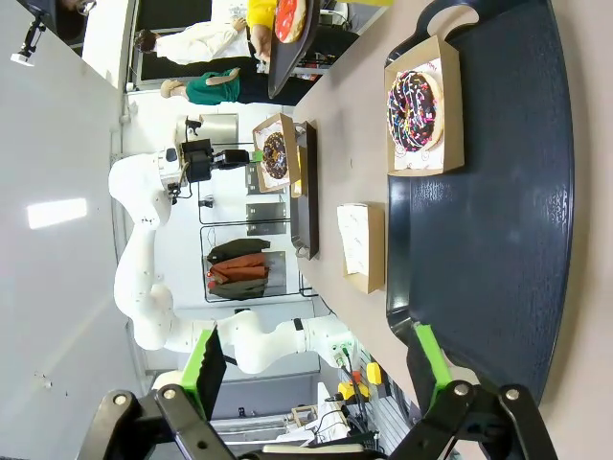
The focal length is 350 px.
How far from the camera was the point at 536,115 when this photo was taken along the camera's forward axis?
0.227 metres

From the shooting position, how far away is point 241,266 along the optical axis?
4.343 m

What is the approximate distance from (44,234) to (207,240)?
7.246ft

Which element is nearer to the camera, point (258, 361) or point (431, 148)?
point (431, 148)

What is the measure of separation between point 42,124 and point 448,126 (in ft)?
10.088

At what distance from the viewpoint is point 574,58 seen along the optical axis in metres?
0.178

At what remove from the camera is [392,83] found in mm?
410

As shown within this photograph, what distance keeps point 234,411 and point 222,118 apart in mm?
4024

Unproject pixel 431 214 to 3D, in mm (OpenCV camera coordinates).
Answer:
(151, -28, 403)

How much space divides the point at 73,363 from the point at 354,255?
316.6cm

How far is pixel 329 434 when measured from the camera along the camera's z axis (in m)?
1.180

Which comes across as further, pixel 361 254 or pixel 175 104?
pixel 175 104

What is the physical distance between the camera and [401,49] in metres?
0.388

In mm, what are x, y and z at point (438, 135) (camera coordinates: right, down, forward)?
(133, -104, 327)

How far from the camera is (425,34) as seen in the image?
0.337 metres

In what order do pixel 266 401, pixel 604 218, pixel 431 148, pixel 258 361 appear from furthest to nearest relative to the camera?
pixel 266 401 → pixel 258 361 → pixel 431 148 → pixel 604 218

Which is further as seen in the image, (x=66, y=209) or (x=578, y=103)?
(x=66, y=209)

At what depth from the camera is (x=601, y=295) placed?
0.180m

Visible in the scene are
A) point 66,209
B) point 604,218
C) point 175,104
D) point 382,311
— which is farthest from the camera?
point 175,104

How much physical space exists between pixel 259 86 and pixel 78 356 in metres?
2.969

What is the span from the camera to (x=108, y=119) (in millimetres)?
3461

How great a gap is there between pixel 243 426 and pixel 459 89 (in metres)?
4.873

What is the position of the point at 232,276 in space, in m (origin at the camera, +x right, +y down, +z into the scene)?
(-0.955, 0.497, 4.342)
